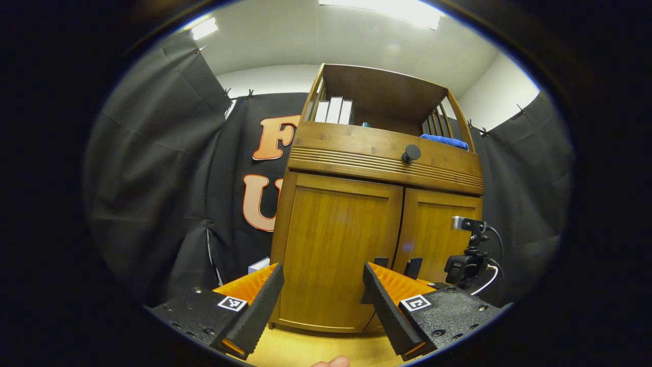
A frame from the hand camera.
the shoe cabinet near (379, 153) distance from lens = 14 inches
the round knob near (411, 153) distance from lens = 12 inches
the spot at (401, 213) distance from lens = 13 inches
the open shelf near (377, 97) distance from lens = 25 inches
the blue cloth near (443, 140) distance from lens = 14 inches
the spot at (295, 217) distance from lens = 13 inches
Euclidean the spot at (401, 213)–the blue cloth near (443, 140) = 11 inches
